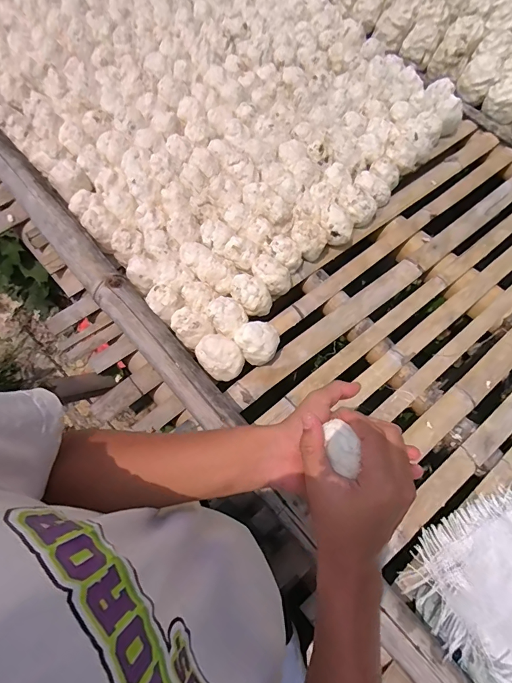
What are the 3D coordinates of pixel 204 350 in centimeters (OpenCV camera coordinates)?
(-8.4, 1.5, 62.5)

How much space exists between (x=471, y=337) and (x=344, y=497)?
1.764 ft

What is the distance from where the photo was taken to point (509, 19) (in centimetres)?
96.6

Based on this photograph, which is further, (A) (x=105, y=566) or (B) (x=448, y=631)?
(B) (x=448, y=631)

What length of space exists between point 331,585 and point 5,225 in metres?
0.85

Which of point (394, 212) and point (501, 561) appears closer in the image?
point (501, 561)

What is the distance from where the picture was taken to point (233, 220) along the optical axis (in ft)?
2.43

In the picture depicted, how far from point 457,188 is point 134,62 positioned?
31.20 inches

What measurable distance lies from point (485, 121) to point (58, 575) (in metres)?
1.20

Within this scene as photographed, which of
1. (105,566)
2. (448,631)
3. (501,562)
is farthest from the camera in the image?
(501,562)

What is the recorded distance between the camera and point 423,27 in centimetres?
96.2

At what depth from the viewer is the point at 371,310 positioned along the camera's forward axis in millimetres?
735

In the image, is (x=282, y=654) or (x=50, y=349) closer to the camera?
(x=282, y=654)

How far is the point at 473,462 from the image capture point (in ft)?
2.06

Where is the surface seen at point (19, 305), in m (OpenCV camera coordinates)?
(-0.953, -0.146, 1.556)

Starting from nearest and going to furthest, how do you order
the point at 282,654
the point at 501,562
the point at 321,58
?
the point at 282,654, the point at 501,562, the point at 321,58

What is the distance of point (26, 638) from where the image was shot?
0.514 ft

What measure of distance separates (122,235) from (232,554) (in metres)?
0.57

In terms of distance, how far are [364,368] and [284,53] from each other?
30.96 inches

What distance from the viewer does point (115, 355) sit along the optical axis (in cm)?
67.3

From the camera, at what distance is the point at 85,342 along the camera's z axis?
0.69 meters

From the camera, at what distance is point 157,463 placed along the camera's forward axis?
375mm

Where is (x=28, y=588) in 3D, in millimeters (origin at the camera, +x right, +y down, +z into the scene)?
(-101, 110, 172)
